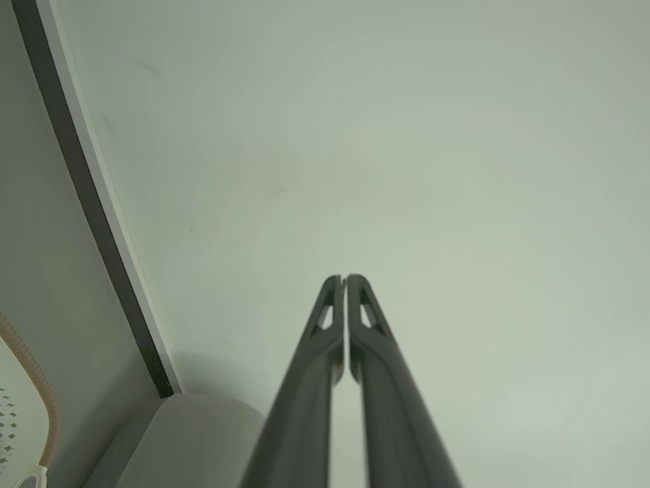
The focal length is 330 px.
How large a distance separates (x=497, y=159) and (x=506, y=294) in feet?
0.94

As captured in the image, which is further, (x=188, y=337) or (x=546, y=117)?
(x=188, y=337)

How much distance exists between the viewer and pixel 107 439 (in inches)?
26.40

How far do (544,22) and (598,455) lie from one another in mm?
1143

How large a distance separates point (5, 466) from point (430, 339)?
2.349ft

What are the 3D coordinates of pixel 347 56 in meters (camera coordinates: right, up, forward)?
(0.033, 0.279, 0.500)

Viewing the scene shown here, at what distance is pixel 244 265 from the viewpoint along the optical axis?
672 mm

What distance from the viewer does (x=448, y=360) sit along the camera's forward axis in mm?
754

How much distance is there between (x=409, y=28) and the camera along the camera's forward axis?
479mm

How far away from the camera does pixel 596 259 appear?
2.006ft

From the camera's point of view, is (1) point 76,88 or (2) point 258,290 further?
(2) point 258,290

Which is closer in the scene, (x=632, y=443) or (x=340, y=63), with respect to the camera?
(x=340, y=63)

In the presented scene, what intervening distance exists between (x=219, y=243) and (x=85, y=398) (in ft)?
1.29

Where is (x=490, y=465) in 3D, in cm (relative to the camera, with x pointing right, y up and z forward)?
(50.0, -66.9, 93.1)

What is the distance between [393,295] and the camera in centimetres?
68.3

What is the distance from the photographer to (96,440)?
64.0 cm

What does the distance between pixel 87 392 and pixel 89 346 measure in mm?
89

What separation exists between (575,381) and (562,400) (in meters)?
0.07

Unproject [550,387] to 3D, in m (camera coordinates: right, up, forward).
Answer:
(0.561, -0.357, 0.773)

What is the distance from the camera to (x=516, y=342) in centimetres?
71.8

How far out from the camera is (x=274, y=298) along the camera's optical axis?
2.315 ft

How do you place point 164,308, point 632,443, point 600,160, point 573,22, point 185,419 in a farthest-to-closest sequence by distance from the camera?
point 632,443 → point 164,308 → point 185,419 → point 600,160 → point 573,22

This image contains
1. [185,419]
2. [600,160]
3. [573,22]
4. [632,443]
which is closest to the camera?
[573,22]
